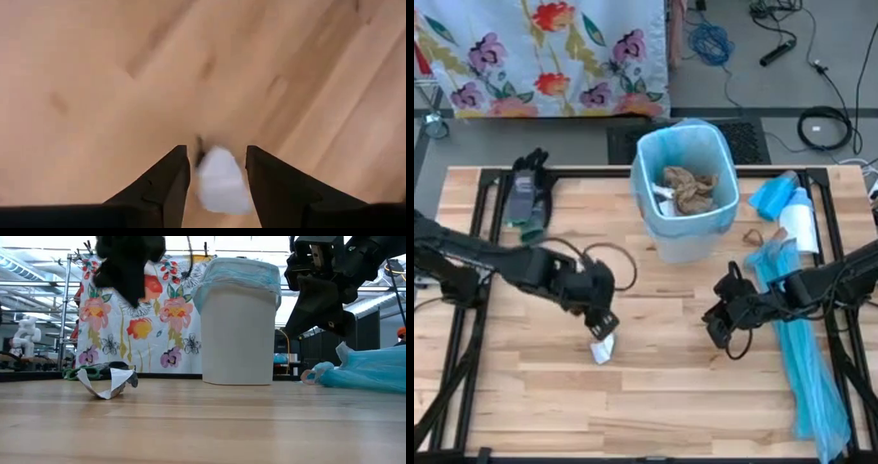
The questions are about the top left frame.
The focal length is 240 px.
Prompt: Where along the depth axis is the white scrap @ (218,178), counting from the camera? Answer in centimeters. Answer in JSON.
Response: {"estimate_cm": 22}

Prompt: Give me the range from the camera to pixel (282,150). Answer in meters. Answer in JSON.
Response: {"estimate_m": 0.26}

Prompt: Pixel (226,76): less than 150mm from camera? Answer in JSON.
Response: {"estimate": false}

